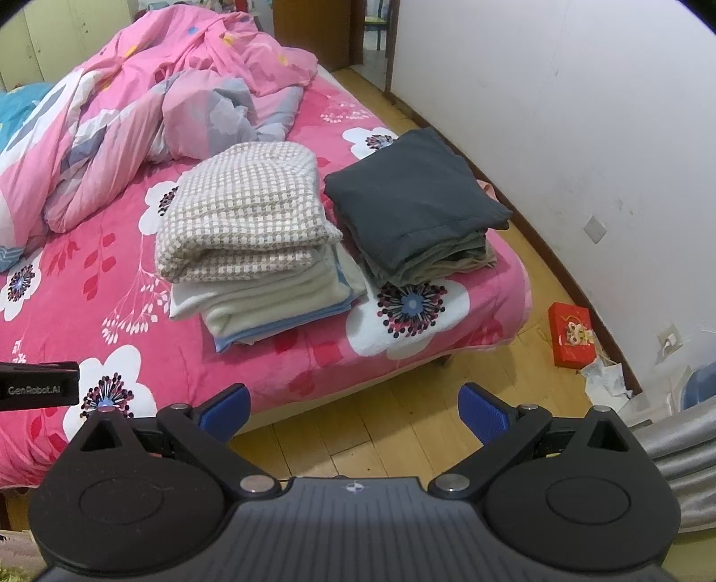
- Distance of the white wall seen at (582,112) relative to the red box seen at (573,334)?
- 821 millimeters or so.
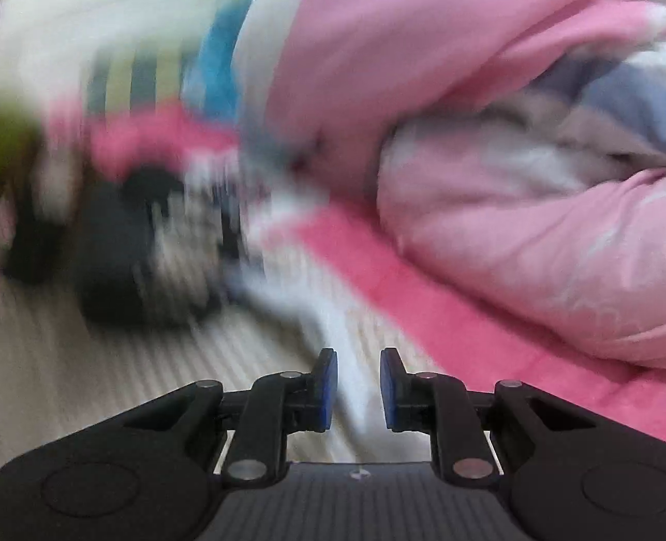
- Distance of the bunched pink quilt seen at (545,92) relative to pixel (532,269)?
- 126 millimeters or so.
